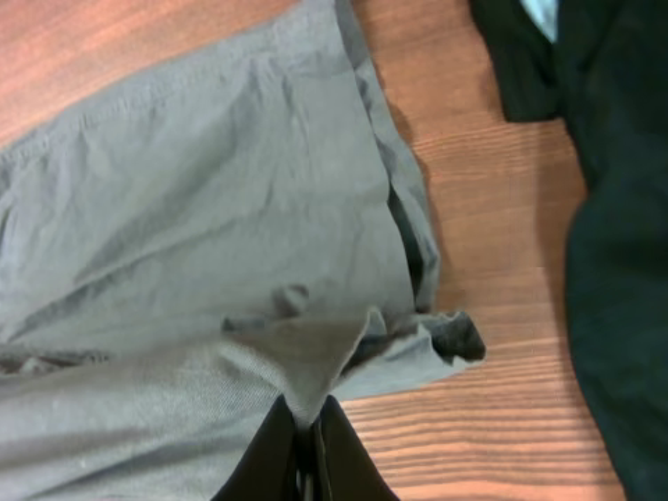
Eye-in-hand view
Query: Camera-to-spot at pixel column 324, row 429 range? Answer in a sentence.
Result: The spot at pixel column 324, row 429 is at a depth of 0.073 m.
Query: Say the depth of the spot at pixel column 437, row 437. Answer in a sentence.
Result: Seen from the camera, the spot at pixel column 437, row 437 lies at a depth of 0.350 m.
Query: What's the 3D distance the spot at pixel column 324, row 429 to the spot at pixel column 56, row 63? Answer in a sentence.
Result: The distance from the spot at pixel column 324, row 429 to the spot at pixel column 56, row 63 is 0.488 m.
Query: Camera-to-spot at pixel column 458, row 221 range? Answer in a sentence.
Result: From where the picture was taken, the spot at pixel column 458, row 221 is about 0.335 m away.
